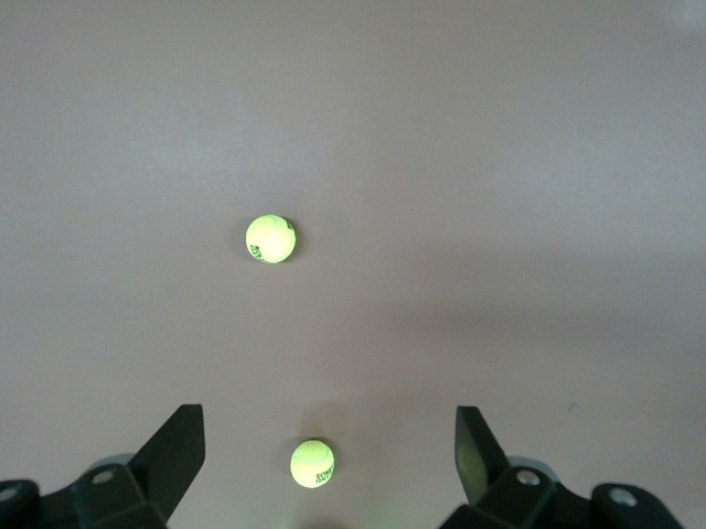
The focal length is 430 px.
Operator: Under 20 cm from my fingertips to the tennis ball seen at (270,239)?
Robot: no
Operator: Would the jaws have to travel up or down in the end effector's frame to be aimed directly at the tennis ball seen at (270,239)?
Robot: up
